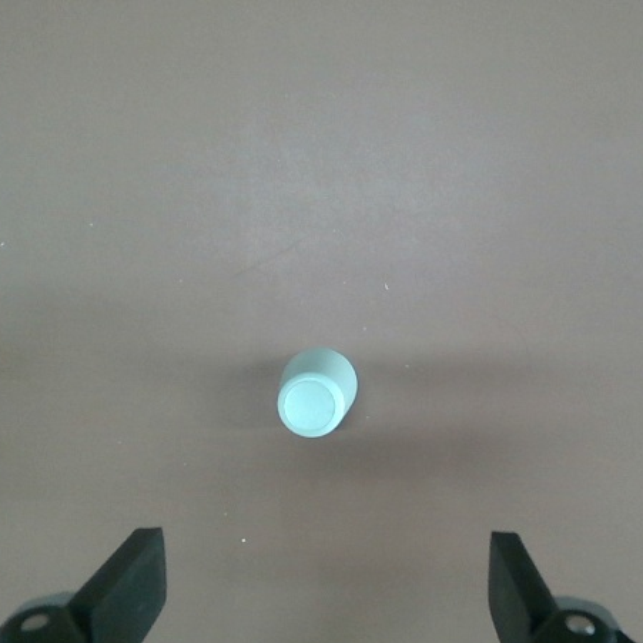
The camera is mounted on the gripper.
I'd like to know the width of the matte light blue tumbler. Reply in plain English. Side to side, the width of the matte light blue tumbler is about 6.2 centimetres.
